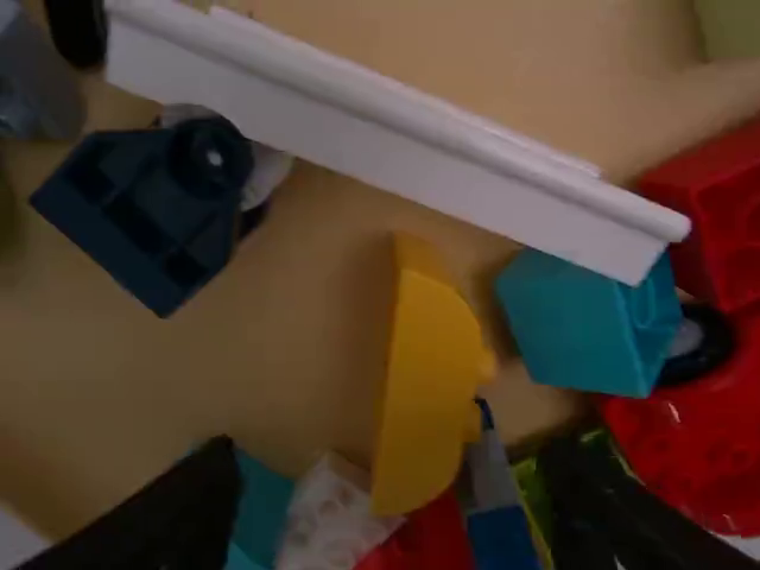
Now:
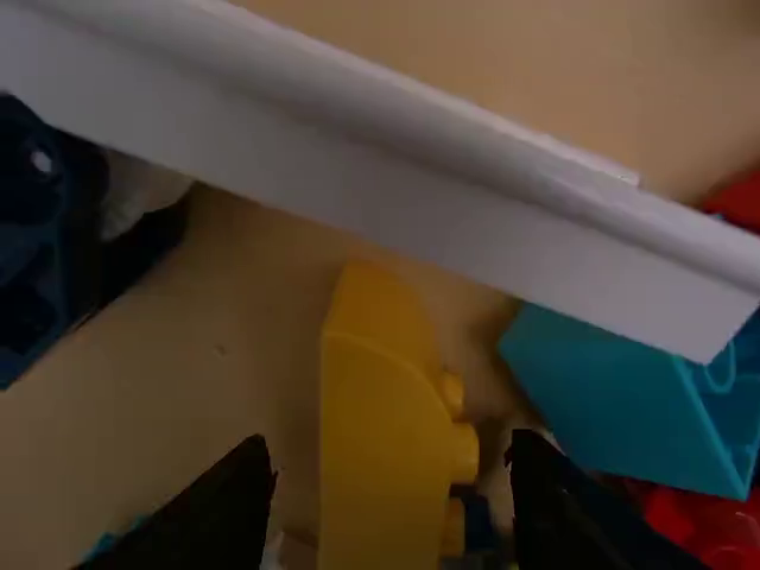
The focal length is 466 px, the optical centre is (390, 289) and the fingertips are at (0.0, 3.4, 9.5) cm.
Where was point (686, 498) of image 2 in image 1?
[632, 404]
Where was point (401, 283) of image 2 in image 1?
[426, 245]
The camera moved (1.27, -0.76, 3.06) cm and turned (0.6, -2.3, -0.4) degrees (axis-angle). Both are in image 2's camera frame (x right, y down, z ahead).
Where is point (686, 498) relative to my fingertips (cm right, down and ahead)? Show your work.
In image 1: (632, 404)
Lens distortion: small
Corrected for the turn = (632, 404) rotated by (-0.6, 2.3, 0.4) degrees = (656, 414)
Disparity in y = 414 - 498 = -84 px
Pixels from centre = 414 - 289 = 125 px
Depth = (focal length * move down - pixels from centre * move ahead) / disparity = (466 * (-0.76) - 125 * 3.06) / (-84) = (-354.16 - 382.5) / (-84) = -736.66 / (-84) = 8.8 cm
Right of the camera ~ 5.7 cm
Down from the camera ~ 4.0 cm
From the fingertips = (right, down, depth) - fingertips = (5.7, 4.0, 8.8) - (0.0, 3.4, 9.5) = (5.7, 0.6, -0.7) cm
Would closing now pinch that exact spot? no
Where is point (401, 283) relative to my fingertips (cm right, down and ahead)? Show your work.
In image 1: (426, 245)
Lens distortion: small
Corrected for the turn = (426, 245) rotated by (-0.6, 2.3, 0.4) degrees = (445, 250)
Disparity in x = 445 - 401 = 44 px
Pixels from centre = 445 - 390 = 55 px
Depth = (focal length * move right - pixels from centre * move ahead) / disparity = (466 * 1.27 - 55 * 3.06) / 44 = (591.82 - 168.3) / 44 = 423.52 / 44 = 9.6 cm
Right of the camera = (x - centre x) * depth / focal length = (401 - 390) * 9.6 / 466 = 0.2 cm
Down from the camera = (y - centre y) * depth / focal length = (283 - 289) * 9.6 / 466 = -0.1 cm
From the fingertips = (right, down, depth) - fingertips = (0.2, -0.1, 9.6) - (0.0, 3.4, 9.5) = (0.2, -3.5, 0.1) cm
Would closing now pinch that exact spot? no
